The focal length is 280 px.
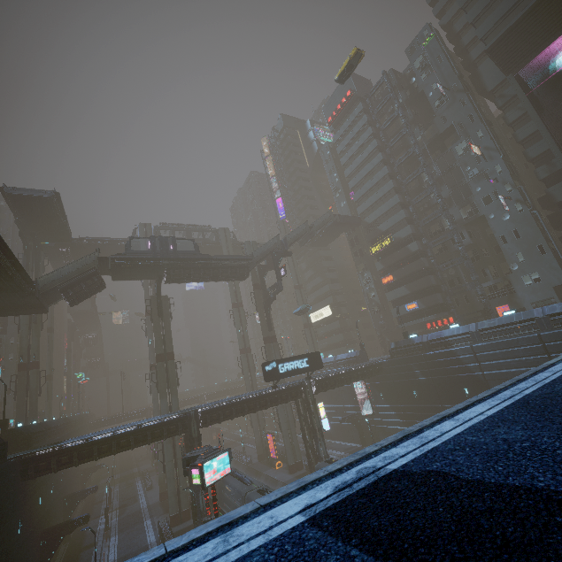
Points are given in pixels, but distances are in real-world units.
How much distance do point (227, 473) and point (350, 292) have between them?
2198 inches

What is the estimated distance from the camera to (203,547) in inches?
133

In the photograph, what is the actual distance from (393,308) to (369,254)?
12687 mm

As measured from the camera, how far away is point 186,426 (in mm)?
26777

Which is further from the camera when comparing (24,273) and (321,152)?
(321,152)

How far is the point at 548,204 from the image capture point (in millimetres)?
35026

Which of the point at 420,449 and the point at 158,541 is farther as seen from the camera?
the point at 158,541

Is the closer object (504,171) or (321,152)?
(504,171)

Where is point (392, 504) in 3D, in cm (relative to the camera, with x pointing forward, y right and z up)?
(330, 130, -261)

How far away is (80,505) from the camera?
46.7m

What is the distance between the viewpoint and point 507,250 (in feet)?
123

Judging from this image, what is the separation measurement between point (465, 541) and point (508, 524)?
46 centimetres

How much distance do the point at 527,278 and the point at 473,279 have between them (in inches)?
220

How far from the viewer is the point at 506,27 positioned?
33053mm

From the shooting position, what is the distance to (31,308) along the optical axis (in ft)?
101

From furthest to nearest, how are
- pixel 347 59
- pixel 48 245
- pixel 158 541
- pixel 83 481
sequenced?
pixel 83 481 > pixel 48 245 > pixel 347 59 > pixel 158 541

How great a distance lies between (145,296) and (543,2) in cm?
6382

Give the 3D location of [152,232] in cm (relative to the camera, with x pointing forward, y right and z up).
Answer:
(5390, -2436, 931)

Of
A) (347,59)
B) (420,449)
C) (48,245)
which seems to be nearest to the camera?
(420,449)

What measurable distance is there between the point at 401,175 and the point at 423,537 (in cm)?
5464

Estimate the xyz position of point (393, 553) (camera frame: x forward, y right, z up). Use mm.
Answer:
(2531, 1008, -2438)

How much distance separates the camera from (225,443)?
68694 millimetres

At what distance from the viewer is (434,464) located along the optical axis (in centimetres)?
410
